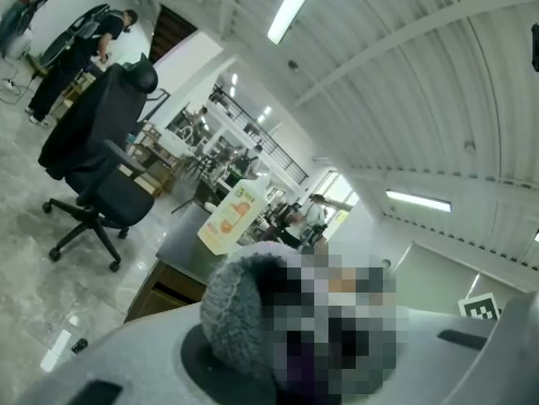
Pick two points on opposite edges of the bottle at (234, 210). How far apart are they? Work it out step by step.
Actual span ≈ 10.0 cm
Edges: (223, 202), (250, 222)
Apparent span = sqrt((250 - 223)^2 + (222 - 202)^2) = 34 px
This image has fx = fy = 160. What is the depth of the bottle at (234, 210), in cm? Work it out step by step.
Distance = focal length * actual span / apparent span = 160 * 10.0 / 34 = 47.1 cm
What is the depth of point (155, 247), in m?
1.359
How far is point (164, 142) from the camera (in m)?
1.823
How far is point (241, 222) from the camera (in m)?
0.457
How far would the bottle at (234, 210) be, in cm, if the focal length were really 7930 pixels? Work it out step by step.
Distance = focal length * actual span / apparent span = 7930 * 10.0 / 34 = 2332.4 cm
